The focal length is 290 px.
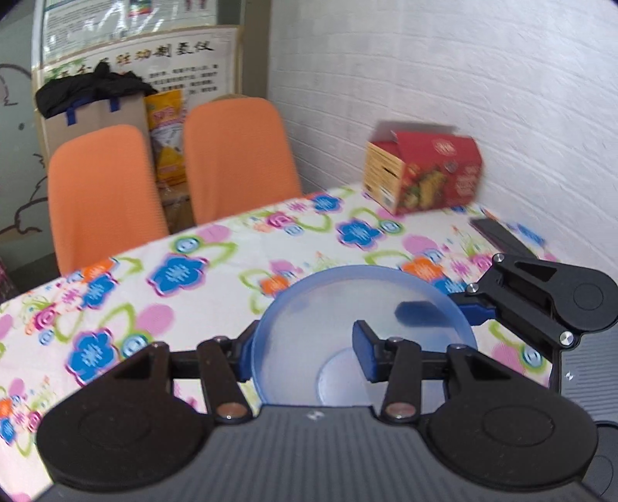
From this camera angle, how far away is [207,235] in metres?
0.433

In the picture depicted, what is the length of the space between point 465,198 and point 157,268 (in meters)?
0.593

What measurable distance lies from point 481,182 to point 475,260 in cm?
25.0

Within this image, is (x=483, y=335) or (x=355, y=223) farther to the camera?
(x=355, y=223)

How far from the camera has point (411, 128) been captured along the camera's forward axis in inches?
19.96

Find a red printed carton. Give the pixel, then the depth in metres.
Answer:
[425, 170], 0.470 metres

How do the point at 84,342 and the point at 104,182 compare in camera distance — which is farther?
the point at 104,182

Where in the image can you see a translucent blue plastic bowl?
[315,322]

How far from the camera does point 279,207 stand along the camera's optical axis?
1.690ft

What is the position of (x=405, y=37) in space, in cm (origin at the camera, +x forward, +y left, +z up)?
(55.2, -22.1, 56.0)

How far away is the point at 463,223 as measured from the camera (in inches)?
20.21

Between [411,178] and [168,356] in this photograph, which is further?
[411,178]

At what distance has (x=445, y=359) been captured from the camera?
0.086 m

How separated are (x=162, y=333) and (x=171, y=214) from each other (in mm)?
811

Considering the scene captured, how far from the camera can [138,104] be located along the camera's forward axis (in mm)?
776

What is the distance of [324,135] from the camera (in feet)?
3.172

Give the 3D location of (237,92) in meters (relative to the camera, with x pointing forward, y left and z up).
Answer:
(1.134, 0.373, 0.758)

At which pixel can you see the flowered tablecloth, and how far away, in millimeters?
(193, 263), 378 millimeters

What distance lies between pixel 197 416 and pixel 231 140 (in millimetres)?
891

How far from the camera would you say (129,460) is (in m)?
0.036
